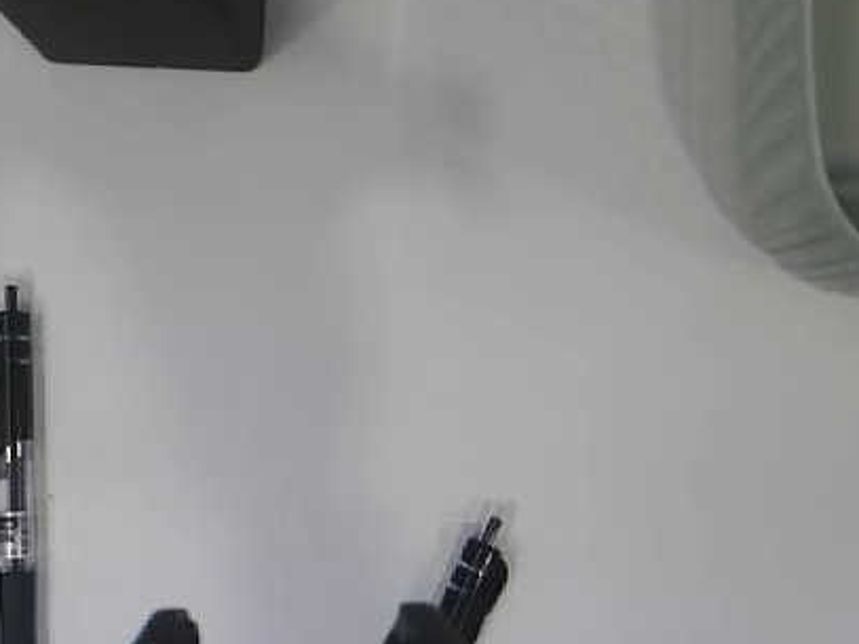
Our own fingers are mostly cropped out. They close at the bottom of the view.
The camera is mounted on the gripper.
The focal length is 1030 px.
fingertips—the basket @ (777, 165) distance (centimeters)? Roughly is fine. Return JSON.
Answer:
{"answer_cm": 20}
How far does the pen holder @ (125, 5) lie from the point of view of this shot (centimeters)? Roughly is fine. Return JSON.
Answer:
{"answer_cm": 29}
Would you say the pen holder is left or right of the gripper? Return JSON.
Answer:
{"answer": "left"}
